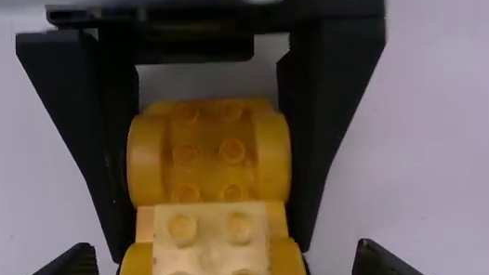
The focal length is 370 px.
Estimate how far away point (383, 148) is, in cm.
15.5
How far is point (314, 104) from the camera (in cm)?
10.6
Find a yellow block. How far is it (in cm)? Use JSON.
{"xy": [194, 150], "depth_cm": 11.9}
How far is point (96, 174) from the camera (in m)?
0.110
